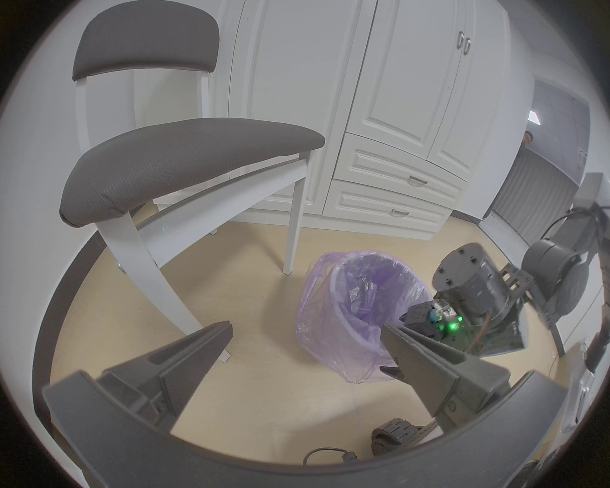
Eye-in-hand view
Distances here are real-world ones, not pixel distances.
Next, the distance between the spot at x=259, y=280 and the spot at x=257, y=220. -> around 31.8 cm
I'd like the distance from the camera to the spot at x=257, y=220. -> around 73.8 cm
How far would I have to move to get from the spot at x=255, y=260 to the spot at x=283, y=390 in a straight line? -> around 42.0 cm
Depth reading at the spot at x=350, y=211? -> around 73.6 cm
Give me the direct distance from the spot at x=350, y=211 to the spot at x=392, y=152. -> around 31.1 cm
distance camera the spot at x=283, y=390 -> around 30.5 cm
